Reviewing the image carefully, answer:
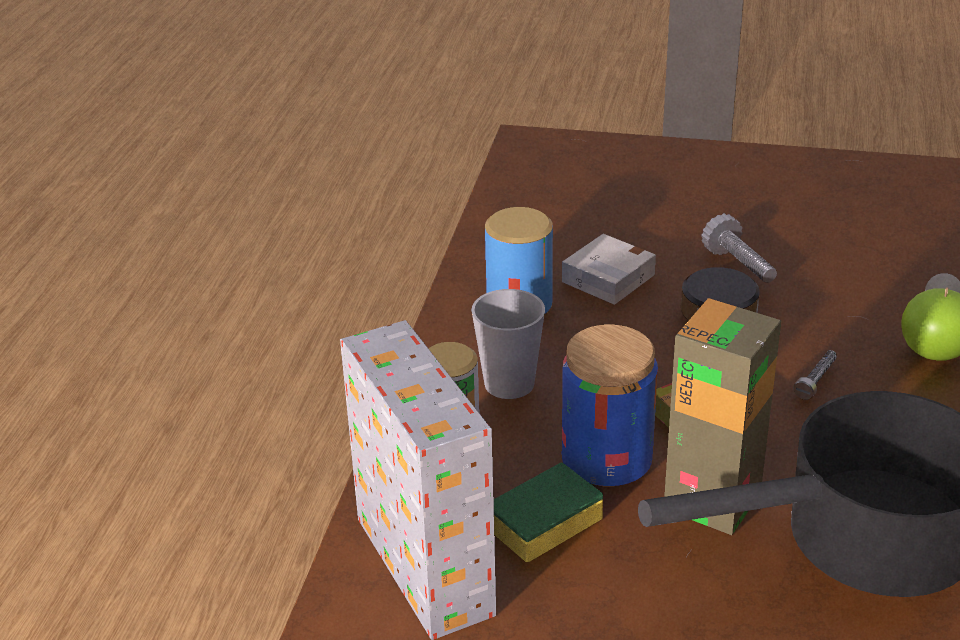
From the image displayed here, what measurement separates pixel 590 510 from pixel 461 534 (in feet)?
0.614

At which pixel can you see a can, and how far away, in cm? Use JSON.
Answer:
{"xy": [520, 252], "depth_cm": 150.5}

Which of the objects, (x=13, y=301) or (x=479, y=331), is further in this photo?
(x=13, y=301)

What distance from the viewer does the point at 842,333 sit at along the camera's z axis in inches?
60.21

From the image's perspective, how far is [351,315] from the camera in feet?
9.279

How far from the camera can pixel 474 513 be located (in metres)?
1.123

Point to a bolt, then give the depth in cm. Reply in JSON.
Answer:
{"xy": [809, 382], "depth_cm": 142.3}

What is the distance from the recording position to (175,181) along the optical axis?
10.844ft

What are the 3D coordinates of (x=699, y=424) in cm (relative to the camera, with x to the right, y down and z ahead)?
(19.3, 9.2, 122.8)

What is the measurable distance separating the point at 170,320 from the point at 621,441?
1714mm

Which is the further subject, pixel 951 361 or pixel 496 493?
pixel 951 361

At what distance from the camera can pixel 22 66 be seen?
3.865m

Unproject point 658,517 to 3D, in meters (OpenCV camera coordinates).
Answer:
(0.144, 0.159, 1.128)

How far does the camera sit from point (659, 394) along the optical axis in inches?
55.28

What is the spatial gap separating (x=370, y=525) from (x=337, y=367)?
1433 mm

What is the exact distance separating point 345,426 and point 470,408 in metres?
1.459

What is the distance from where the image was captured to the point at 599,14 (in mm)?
4066

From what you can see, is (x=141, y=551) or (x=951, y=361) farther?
(x=141, y=551)

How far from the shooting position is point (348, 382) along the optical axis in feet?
3.934
